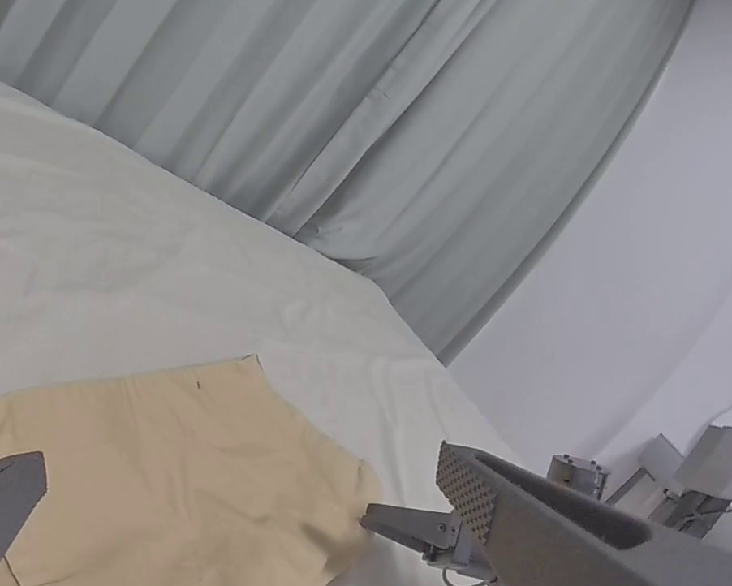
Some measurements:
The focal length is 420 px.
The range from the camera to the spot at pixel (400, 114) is 135.4 cm.
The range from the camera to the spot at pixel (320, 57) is 112.7 cm.
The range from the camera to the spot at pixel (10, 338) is 27.7 cm.
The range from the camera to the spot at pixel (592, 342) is 202.6 cm.
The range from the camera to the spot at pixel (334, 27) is 108.6 cm.
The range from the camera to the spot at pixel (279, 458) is 43.9 cm.
